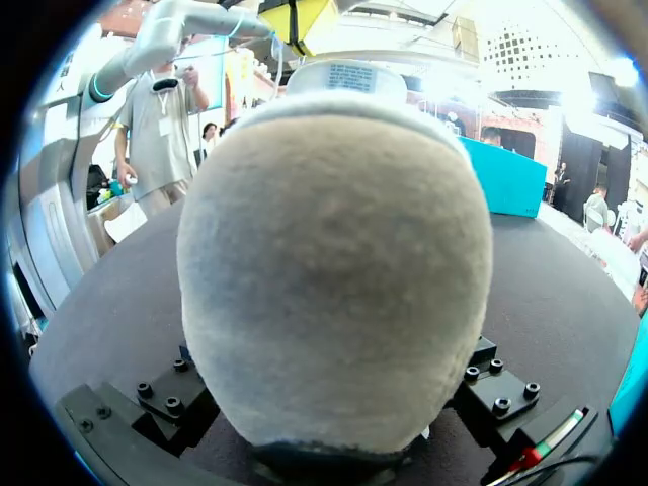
Find the depth of the point at x=253, y=98. Answer: 367.8 centimetres
Estimate the distance that separates the point at x=253, y=98 and the point at x=169, y=253. Answer: 516.2 centimetres
How far off is the point at x=456, y=91 from whoever took this picture? Answer: 392.1 centimetres
Assess if the point at x=359, y=224 is at a larger distance from the camera than the point at x=165, y=234. Answer: no
Can you tell how far the point at x=217, y=159 is from the camera? Answer: 4.0 centimetres
How long would a straight line from the point at x=456, y=91 to the point at x=217, y=159 be? Answer: 657.9 centimetres
